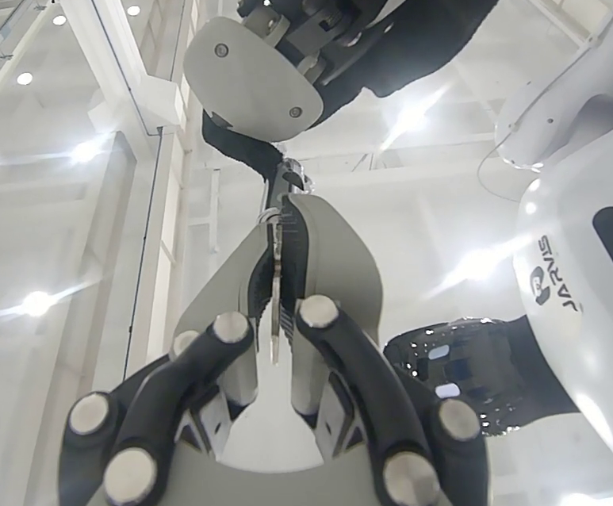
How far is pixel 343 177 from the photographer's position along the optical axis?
4.589 metres

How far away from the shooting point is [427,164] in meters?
4.422

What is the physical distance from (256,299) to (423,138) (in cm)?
482.4

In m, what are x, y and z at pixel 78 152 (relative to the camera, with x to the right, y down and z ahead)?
(-3.170, -1.419, 4.902)

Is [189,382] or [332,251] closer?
[189,382]

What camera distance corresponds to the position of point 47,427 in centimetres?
383.2

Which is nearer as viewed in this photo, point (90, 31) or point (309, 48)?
point (309, 48)

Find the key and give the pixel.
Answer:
(276, 299)

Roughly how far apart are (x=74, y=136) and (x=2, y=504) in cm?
446.0

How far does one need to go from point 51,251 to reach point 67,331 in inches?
40.34

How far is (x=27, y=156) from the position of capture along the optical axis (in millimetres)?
4592

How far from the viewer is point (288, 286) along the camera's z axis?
116 millimetres

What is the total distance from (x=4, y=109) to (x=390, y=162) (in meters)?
5.302

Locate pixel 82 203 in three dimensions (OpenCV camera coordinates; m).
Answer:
(-2.940, -0.661, 4.702)

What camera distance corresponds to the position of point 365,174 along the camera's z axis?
4.541 metres

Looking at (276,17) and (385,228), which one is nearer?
(276,17)

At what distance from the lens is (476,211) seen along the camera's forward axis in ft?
13.665

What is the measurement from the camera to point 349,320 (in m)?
0.092
